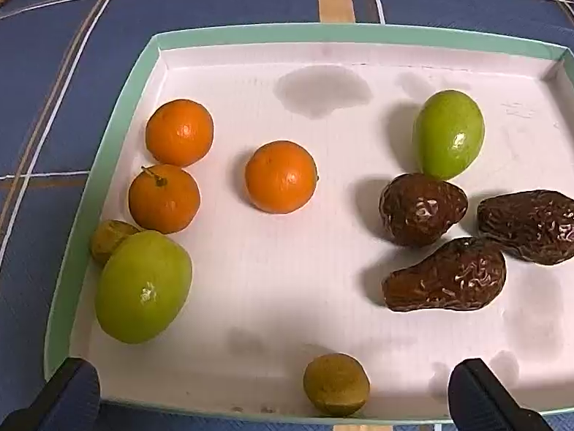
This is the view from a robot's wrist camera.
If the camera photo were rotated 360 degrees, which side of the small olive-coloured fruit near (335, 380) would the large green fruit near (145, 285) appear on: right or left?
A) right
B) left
B) left
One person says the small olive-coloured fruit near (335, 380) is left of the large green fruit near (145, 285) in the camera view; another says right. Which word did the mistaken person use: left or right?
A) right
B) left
B) left
